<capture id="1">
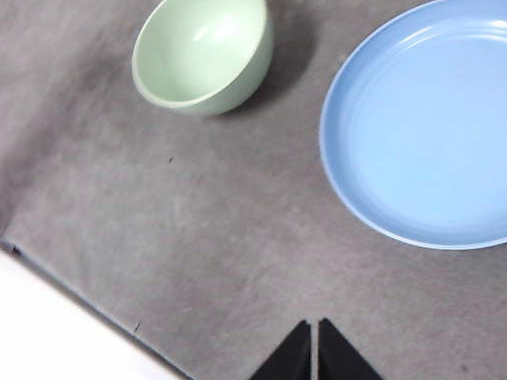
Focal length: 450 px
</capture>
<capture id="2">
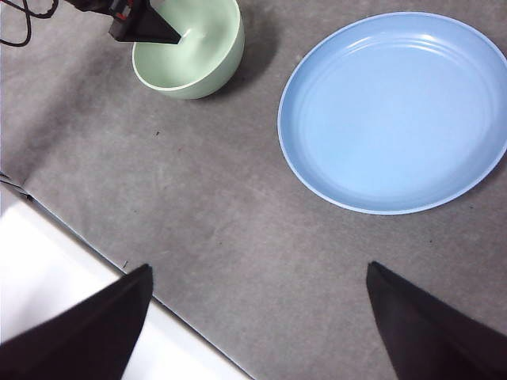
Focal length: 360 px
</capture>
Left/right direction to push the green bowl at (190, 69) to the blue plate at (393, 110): right.
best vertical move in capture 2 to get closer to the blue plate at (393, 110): up
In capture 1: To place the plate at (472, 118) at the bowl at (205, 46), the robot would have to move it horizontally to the left in the image.
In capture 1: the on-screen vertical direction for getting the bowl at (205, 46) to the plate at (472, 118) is down
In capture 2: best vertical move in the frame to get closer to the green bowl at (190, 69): up
